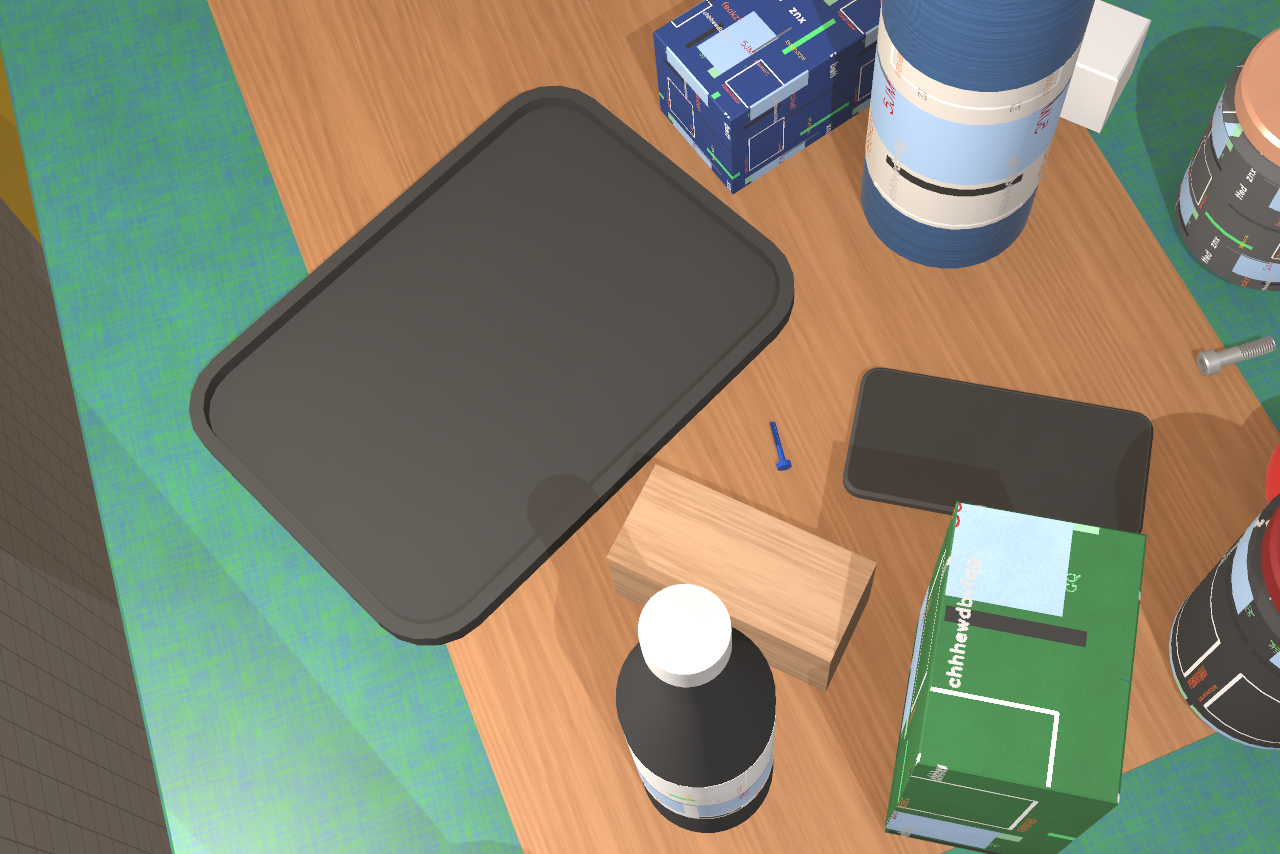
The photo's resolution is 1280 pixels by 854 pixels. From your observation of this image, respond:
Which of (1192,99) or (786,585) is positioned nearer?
(786,585)

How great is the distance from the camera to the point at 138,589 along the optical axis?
774 millimetres

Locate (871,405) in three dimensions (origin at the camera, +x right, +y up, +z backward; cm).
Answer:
(11.3, 1.0, -77.3)

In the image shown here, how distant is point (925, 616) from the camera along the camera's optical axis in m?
0.671

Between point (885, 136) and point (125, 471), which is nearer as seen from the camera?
point (885, 136)

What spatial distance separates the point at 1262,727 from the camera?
0.670m

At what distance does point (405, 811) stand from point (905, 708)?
0.760ft

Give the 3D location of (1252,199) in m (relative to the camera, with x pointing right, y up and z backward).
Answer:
(0.282, 0.105, -0.729)

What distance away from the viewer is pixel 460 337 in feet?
2.654

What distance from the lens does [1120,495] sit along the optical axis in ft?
2.448

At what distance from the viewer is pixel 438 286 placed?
82.1 cm

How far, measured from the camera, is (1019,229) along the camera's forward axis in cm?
80.3

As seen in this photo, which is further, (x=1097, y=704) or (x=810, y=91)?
(x=810, y=91)

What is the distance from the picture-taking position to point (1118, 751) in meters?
0.550

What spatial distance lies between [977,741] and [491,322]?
14.20 inches

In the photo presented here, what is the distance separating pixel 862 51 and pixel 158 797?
69.7 cm

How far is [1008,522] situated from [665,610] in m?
0.151
